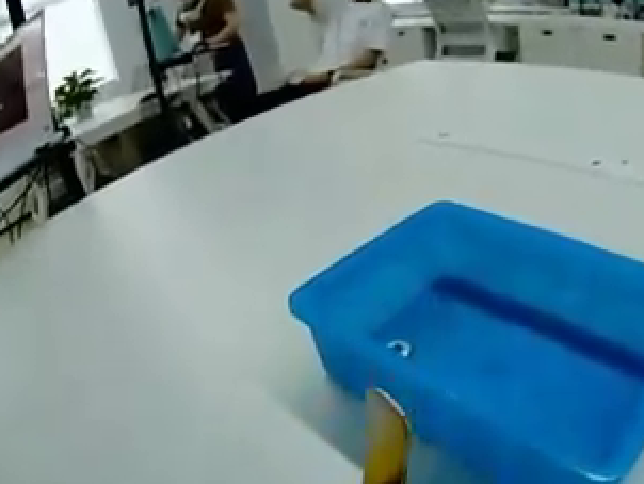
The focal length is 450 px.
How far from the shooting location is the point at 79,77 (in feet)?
8.511

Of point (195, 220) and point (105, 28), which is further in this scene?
point (105, 28)

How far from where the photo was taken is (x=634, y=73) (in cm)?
174.3

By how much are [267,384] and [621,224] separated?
0.925 feet

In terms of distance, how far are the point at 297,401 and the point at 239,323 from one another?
0.288ft

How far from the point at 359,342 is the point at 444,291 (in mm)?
105

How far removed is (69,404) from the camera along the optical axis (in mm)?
260

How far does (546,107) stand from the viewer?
0.581m

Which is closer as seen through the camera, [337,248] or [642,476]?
[642,476]

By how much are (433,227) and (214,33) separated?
2.339 meters

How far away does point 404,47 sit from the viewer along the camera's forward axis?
2768 mm

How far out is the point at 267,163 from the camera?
583 millimetres

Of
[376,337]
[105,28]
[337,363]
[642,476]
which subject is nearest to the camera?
[642,476]

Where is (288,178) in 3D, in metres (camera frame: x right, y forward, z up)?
(-0.039, 0.513, 0.073)

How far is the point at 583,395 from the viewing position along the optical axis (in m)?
0.178

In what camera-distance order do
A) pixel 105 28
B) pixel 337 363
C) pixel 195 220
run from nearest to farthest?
pixel 337 363 < pixel 195 220 < pixel 105 28

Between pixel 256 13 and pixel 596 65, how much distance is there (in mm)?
3180

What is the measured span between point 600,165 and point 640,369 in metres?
0.283

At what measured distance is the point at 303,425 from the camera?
0.691 ft

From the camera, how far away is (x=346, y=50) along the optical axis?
194.7 cm

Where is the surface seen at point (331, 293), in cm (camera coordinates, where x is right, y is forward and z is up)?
(0.5, 22.9, -2.6)

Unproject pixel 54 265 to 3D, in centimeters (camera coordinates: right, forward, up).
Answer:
(-32.6, 47.8, -2.2)

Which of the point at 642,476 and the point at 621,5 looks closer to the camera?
the point at 642,476
